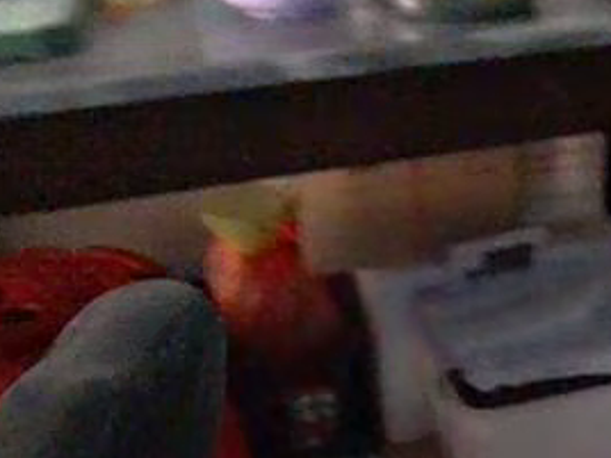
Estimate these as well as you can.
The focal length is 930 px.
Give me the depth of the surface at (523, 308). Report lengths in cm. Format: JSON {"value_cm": 112.8}
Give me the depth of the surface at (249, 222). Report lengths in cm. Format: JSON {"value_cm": 121.7}
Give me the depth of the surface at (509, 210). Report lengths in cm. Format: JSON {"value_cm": 121.5}
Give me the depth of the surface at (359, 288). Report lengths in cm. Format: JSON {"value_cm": 124.4}
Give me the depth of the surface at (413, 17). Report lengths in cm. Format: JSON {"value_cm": 68.7}
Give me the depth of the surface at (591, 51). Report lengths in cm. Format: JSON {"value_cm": 67.3}
